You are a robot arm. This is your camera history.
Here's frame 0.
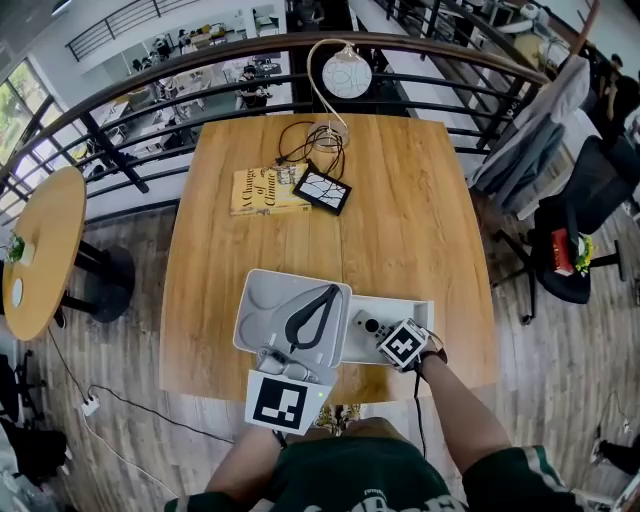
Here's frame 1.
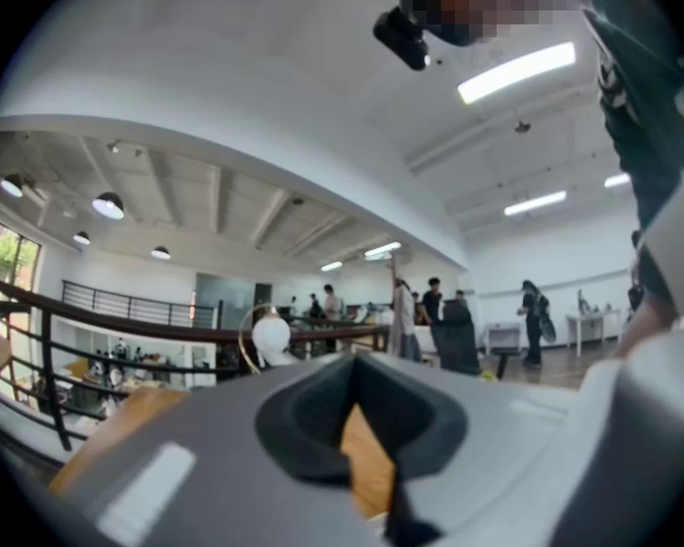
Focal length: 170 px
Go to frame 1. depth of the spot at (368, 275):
5.93 metres
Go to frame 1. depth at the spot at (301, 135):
1.31 metres
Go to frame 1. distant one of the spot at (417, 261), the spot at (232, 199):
the spot at (417, 261)
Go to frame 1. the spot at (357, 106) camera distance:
1.75 metres
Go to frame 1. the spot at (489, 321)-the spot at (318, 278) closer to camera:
the spot at (489, 321)
